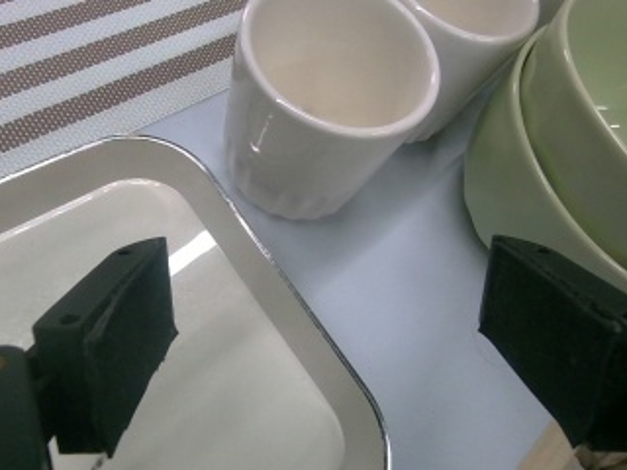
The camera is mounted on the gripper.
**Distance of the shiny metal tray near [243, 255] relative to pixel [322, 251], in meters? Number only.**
0.038

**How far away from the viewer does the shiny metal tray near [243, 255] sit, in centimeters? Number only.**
15.1

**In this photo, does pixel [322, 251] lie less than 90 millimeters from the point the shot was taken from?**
nope

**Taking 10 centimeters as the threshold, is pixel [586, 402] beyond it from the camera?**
nope

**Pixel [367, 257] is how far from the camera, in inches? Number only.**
7.1

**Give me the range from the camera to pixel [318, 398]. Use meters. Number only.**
0.150

